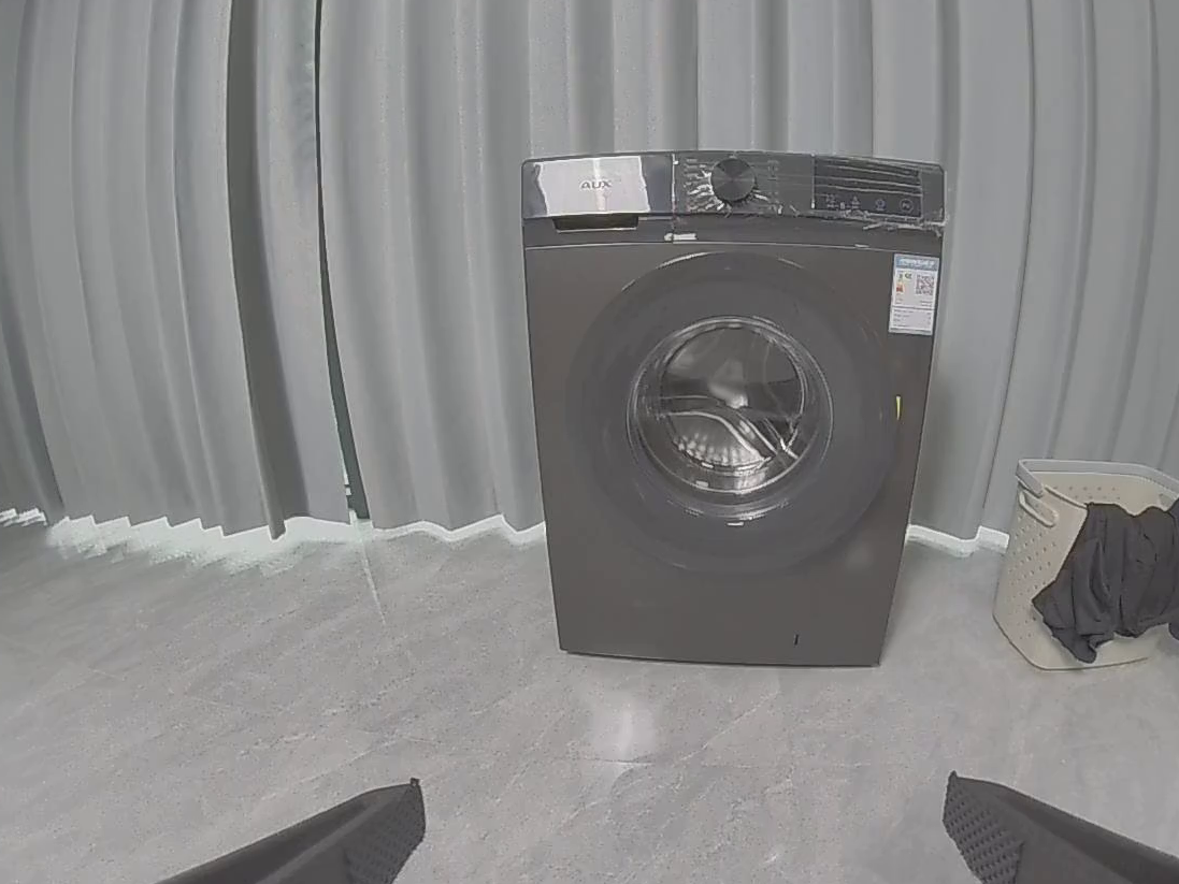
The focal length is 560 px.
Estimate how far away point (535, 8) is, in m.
1.005
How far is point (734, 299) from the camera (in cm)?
75.2
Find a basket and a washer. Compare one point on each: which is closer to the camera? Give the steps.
Basket: pixel (1055, 502), depth ≈ 86.9 cm
Washer: pixel (733, 318), depth ≈ 75.8 cm
Comparison: 75.8 < 86.9
Closer: washer
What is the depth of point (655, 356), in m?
0.789
